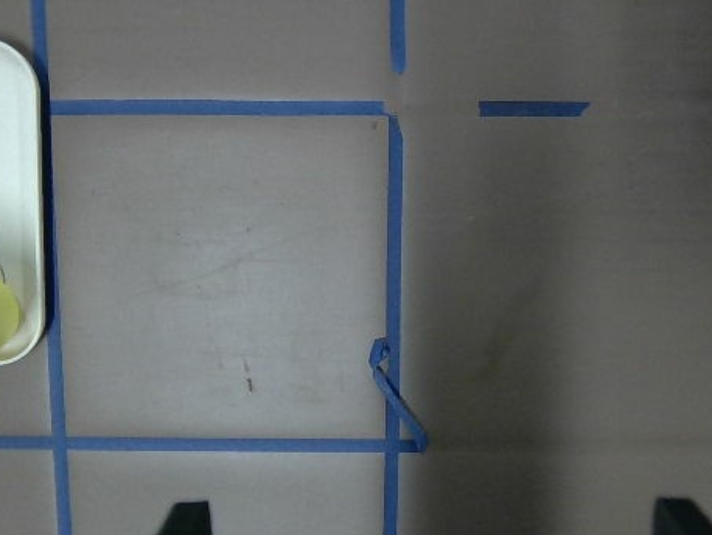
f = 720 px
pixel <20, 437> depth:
53.1 cm
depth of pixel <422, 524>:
52.9 cm
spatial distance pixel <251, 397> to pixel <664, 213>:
31.6 cm
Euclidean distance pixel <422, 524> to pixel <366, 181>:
25.3 cm
